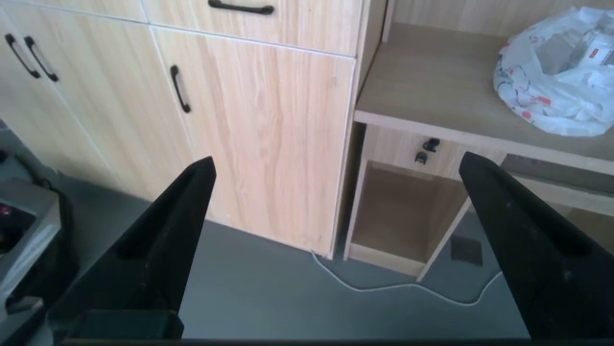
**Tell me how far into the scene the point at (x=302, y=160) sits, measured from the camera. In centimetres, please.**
70.8 cm

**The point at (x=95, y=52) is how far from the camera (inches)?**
25.9 in

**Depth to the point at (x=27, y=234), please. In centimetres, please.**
83.3 cm

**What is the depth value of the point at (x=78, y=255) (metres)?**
1.004 m

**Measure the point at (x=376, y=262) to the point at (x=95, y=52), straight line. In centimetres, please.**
92.1 cm

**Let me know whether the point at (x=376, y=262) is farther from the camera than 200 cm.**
Nope

